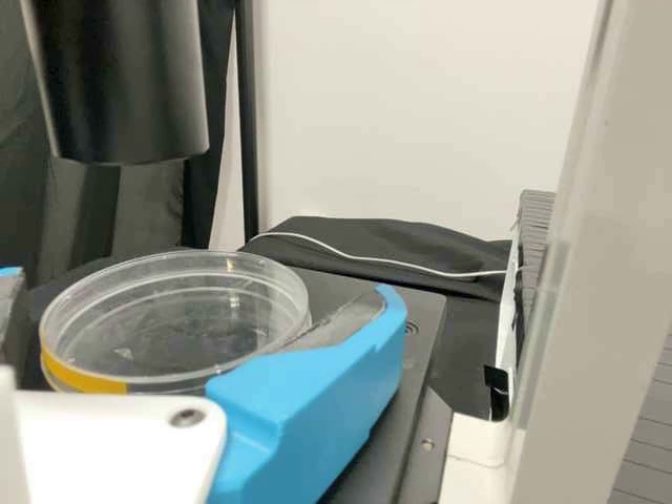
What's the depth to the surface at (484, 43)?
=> ~70.3 centimetres
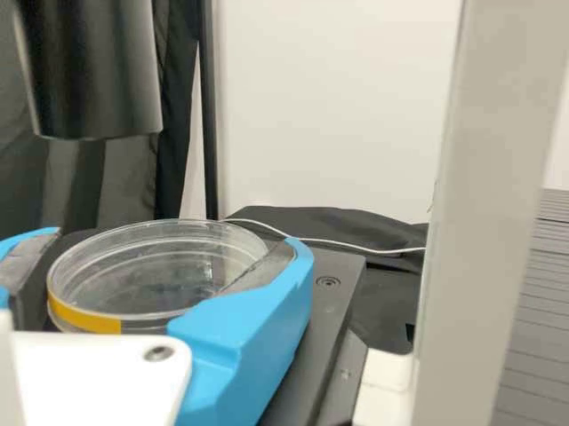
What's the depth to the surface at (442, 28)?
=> ~70.3 centimetres
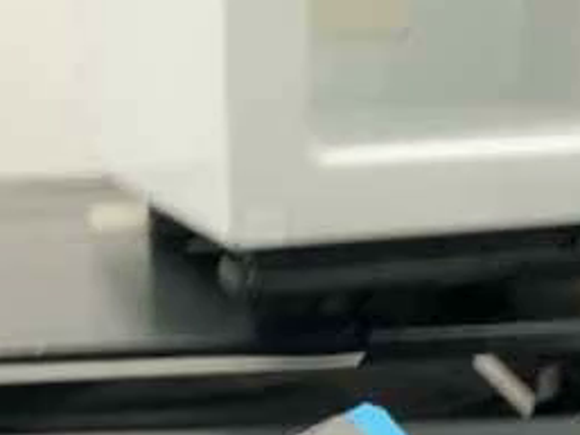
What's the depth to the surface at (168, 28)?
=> ~46.7 centimetres
